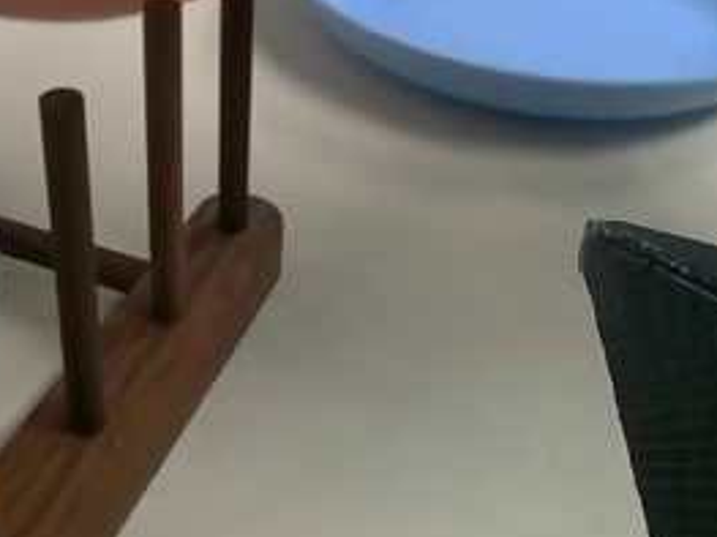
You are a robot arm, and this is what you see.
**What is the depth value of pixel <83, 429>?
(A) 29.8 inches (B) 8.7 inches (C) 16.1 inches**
(B)

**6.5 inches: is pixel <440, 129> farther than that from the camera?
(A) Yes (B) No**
(A)

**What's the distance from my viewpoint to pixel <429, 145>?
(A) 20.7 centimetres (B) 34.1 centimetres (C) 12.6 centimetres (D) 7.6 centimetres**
(B)

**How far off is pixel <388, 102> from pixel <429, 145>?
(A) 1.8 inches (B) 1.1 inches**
(B)

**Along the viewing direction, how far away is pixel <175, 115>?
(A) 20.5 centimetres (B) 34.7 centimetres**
(A)

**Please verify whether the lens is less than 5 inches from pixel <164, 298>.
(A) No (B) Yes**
(A)

